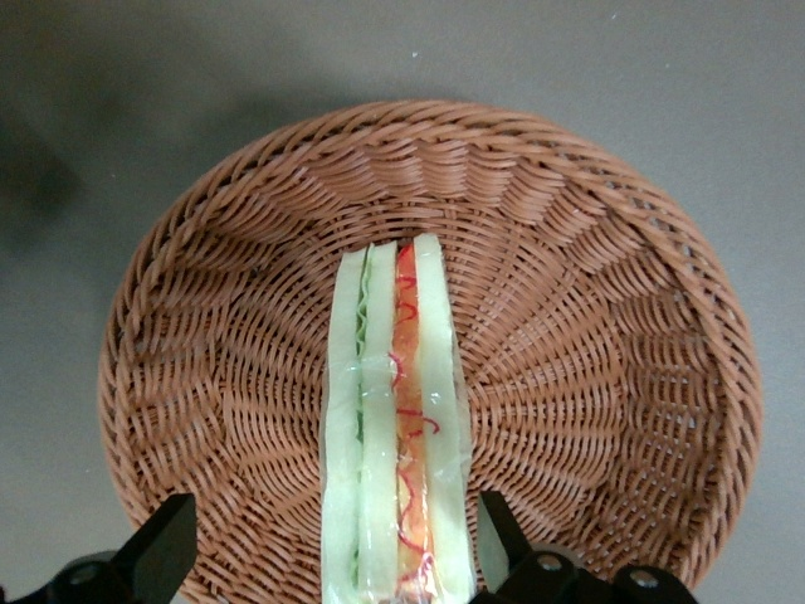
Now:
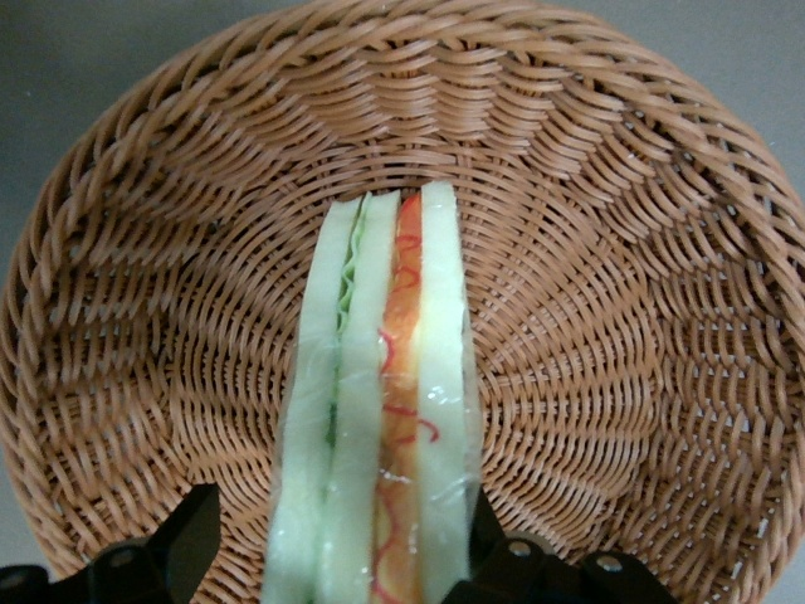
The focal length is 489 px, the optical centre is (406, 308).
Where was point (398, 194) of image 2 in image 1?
[395, 244]
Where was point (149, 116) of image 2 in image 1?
[209, 201]
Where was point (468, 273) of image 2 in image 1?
[456, 303]
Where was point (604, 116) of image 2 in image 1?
[551, 183]
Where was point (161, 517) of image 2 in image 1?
[219, 504]
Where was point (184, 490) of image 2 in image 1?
[235, 483]
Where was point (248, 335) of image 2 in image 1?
[284, 357]
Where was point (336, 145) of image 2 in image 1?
[348, 205]
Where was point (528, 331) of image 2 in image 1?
[508, 349]
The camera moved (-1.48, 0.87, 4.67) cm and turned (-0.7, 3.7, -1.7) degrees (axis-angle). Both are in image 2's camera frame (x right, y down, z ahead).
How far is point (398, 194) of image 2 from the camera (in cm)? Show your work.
Same point in image 1: (395, 244)
Lens distortion: small
Corrected for the turn = (395, 244) rotated by (0.7, -3.7, 1.7) degrees = (365, 237)
Parallax in y = 237 − 194 = 43 px
Pixels from centre = 237 − 308 = -71 px
Depth = (focal length × move down − pixels from centre × move ahead) / parallax = (489 × 0.87 − (-71) × 4.67) / 43 = (425.43 − (-331.57)) / 43 = 757 / 43 = 17.6 cm
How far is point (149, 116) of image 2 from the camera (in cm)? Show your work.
Same point in image 1: (209, 201)
Lens distortion: small
Corrected for the turn = (209, 201) rotated by (0.7, -3.7, 1.7) degrees = (174, 185)
Parallax in y = 185 − 116 = 69 px
Pixels from centre = 185 − 308 = -123 px
Depth = (focal length × move down − pixels from centre × move ahead) / parallax = (489 × 0.87 − (-123) × 4.67) / 69 = (425.43 − (-574.41)) / 69 = 999.84 / 69 = 14.5 cm
